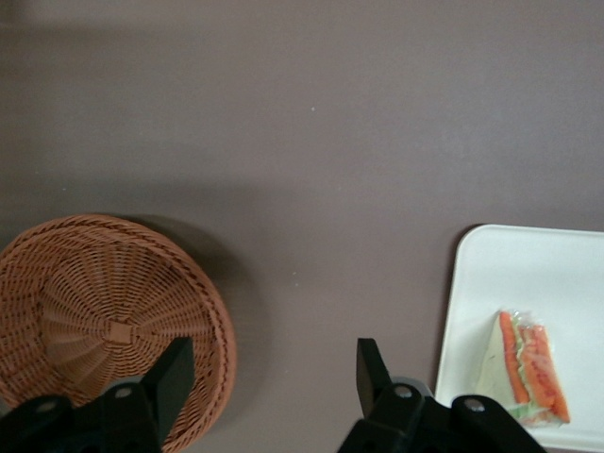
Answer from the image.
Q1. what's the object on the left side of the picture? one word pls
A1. Basket

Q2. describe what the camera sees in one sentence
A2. A round brown wicker basket sits on the left and a wrapped sandwich lies on a white tray on the right, on a plain grey-brown surface with black gripper fingers at the bottom edge.

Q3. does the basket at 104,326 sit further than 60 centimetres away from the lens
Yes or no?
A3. no

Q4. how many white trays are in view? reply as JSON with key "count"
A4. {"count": 1}

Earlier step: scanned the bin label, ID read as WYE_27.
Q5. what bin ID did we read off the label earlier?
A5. WYE_27

